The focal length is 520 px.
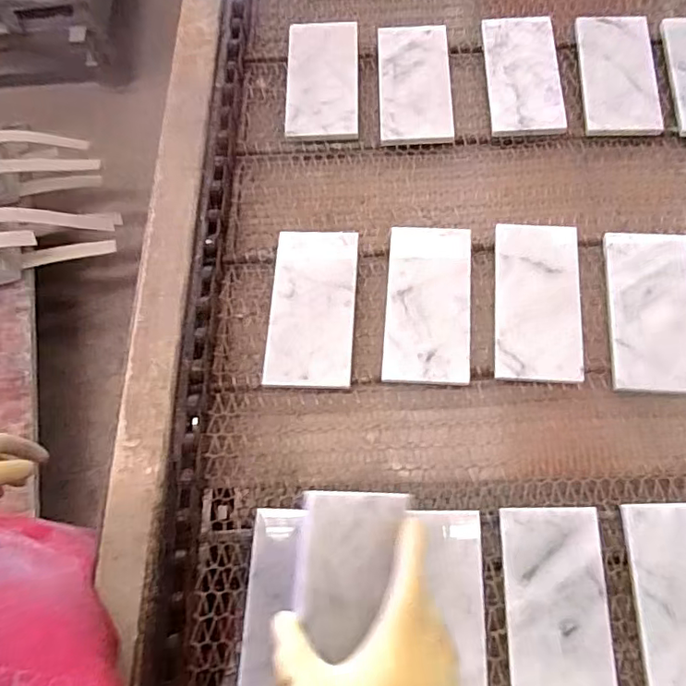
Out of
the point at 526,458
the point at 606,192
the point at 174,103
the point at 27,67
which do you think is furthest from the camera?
the point at 27,67

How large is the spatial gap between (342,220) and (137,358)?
9.55 inches

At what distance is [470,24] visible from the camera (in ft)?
2.01

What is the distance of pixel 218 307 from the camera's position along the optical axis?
0.52 m

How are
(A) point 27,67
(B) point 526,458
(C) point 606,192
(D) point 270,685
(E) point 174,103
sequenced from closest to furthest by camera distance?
(D) point 270,685 < (B) point 526,458 < (C) point 606,192 < (E) point 174,103 < (A) point 27,67

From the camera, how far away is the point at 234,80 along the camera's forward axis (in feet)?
2.02

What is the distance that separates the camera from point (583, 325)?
488mm

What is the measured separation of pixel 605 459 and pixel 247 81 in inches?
21.85

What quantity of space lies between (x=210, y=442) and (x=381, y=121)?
0.37m

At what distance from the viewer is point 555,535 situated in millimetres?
411

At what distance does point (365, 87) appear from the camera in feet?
1.98

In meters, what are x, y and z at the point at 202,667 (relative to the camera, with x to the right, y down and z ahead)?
(-0.111, 0.263, 0.442)

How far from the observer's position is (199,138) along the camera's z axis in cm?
59.9

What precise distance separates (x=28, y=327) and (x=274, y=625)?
1119 mm

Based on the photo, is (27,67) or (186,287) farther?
(27,67)

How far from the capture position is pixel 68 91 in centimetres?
181.3

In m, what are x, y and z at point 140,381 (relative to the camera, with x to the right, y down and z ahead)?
(-0.183, 0.036, 0.509)

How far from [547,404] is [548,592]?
0.16m

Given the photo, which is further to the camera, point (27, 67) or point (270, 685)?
point (27, 67)

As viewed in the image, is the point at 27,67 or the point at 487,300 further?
the point at 27,67

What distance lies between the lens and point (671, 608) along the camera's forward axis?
0.39 metres

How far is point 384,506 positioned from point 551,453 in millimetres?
179

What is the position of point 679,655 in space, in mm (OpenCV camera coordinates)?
(258, 240, 375)
